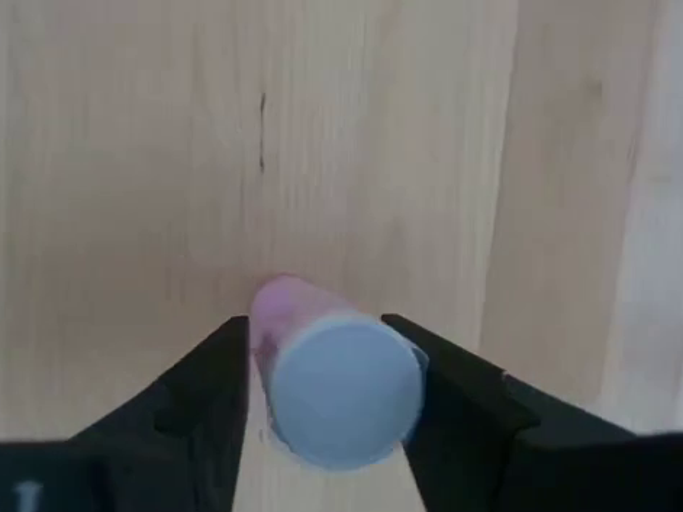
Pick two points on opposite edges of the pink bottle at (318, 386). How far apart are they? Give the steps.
Physical size ≈ 2.4 cm
Endpoints: (286, 441), (363, 313)
Size in pixels = √((363 − 286)² + (441 − 313)²) = 149 px
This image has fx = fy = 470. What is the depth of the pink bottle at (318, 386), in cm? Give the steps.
Distance = focal length × physical size ÷ size in pixels = 470 × 2.4 ÷ 149 = 7.6 cm
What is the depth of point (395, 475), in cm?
15.2
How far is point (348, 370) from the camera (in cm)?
7.6
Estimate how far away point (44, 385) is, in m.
0.133
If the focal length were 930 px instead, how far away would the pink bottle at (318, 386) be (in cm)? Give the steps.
Distance = focal length × physical size ÷ size in pixels = 930 × 2.4 ÷ 149 = 15.0 cm
